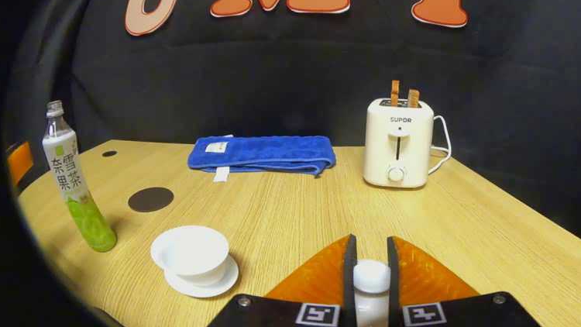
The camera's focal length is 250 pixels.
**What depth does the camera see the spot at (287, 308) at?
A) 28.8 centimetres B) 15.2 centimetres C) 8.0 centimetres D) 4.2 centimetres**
C)

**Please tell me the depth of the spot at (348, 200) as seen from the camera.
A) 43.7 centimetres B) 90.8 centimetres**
A)

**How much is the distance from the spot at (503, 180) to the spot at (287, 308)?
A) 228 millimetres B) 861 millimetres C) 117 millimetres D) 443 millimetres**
B)

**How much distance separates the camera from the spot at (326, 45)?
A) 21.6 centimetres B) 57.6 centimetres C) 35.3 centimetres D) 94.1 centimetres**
B)

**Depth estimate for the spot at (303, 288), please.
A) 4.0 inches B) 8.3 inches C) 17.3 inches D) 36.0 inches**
A)

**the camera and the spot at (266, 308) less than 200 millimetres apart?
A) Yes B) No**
A)

